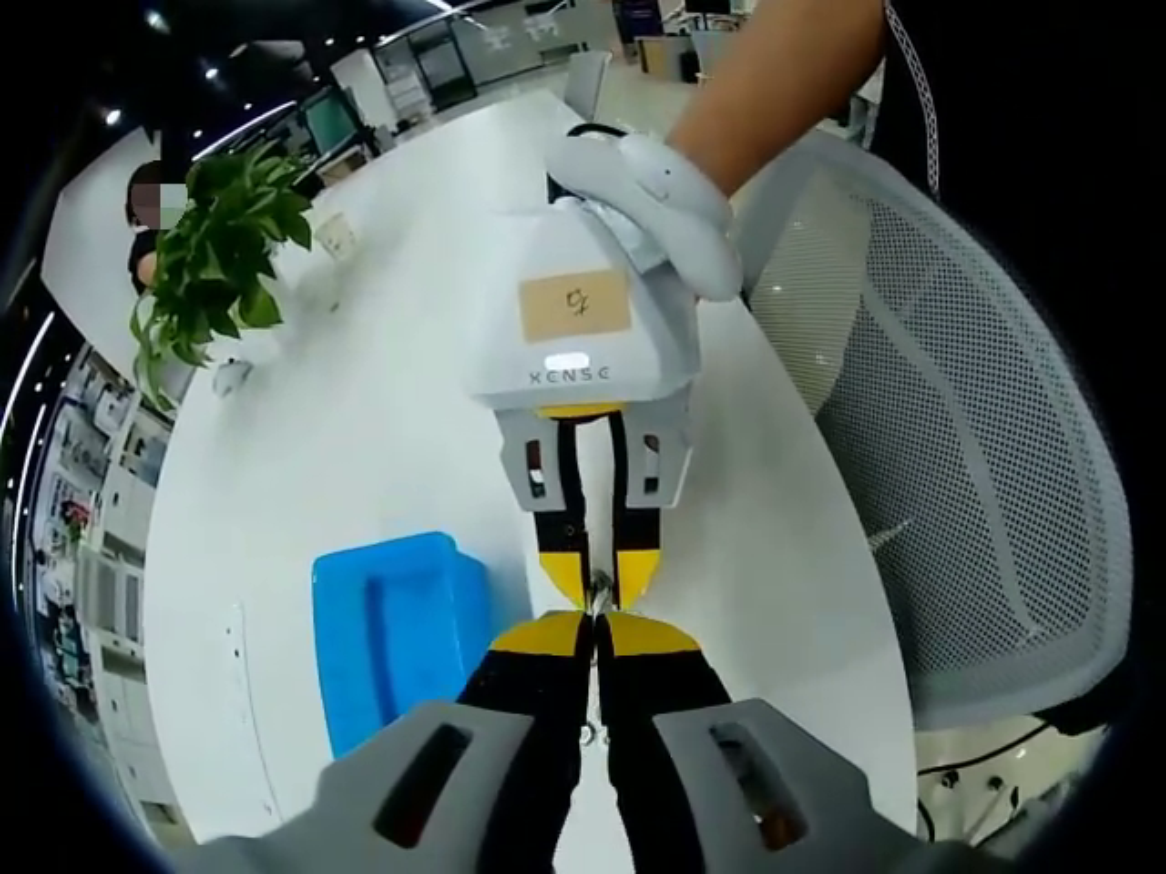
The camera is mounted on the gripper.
Whats the length of the tan label at [569, 304]
Measure in inches.
Answer:
1.0
Which is closer to the camera if you compare the tan label at [569, 304] and the blue container at [398, 605]?
Answer:
tan label
